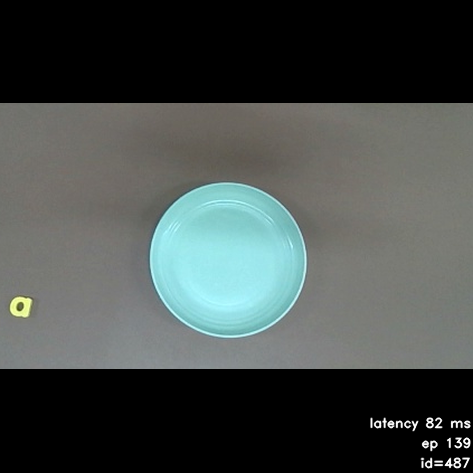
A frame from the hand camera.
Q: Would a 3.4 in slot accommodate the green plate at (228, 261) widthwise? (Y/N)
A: N
